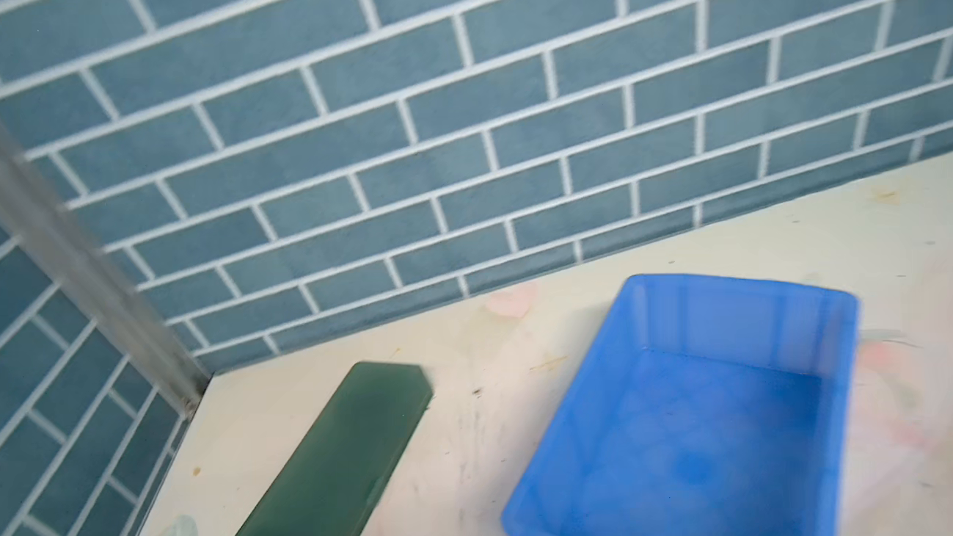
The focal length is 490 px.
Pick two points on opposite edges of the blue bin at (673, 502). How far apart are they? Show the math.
Physical size ≈ 13.3 cm
Edge pixels: (535, 453), (838, 481)
Apparent size = √((838 − 535)² + (481 − 453)²) = 304 px
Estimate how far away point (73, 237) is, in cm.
42.3
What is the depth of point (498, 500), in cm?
31.3
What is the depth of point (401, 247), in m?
0.48
